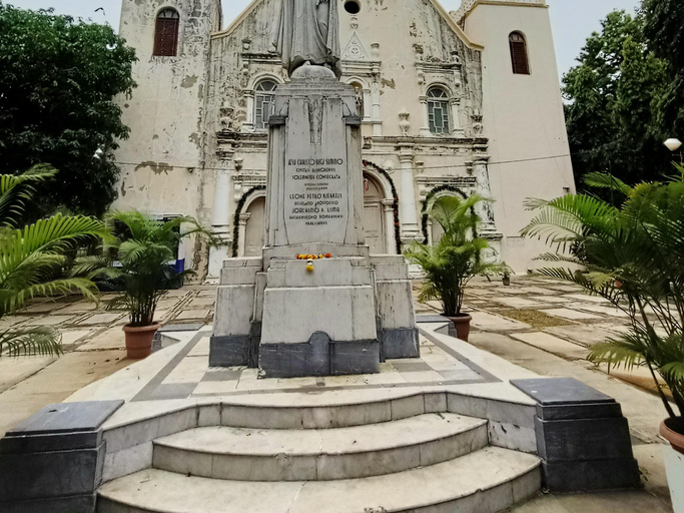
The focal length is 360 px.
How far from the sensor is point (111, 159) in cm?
1249

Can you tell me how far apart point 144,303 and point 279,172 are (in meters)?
2.62

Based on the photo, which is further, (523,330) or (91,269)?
(523,330)

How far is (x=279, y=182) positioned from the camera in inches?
144

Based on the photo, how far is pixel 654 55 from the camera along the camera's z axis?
11129 millimetres

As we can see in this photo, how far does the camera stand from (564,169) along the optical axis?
15.2 metres

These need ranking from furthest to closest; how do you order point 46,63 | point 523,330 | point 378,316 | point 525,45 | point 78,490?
1. point 525,45
2. point 46,63
3. point 523,330
4. point 378,316
5. point 78,490

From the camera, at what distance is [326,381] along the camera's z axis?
2.94 metres

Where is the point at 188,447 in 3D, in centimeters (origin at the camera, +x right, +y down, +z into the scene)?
(-88, 110, 208)

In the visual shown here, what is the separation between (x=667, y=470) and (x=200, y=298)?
9811 mm

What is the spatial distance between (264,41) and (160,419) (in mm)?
15532

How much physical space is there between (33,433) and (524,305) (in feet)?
28.9

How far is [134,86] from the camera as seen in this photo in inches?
500

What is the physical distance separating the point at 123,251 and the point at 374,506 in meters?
3.96

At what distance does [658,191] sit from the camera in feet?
7.07

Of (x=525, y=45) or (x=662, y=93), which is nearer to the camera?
(x=662, y=93)

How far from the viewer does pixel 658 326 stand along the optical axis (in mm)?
5781

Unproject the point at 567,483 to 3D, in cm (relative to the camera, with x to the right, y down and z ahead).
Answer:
(127, 128, 207)

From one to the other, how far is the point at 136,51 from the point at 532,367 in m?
16.0

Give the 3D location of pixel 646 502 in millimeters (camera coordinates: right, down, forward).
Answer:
(1600, 1294, 1927)

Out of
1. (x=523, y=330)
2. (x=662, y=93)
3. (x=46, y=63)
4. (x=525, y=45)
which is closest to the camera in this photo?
(x=523, y=330)

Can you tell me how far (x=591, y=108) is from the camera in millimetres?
17356

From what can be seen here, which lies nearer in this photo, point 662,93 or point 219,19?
point 662,93
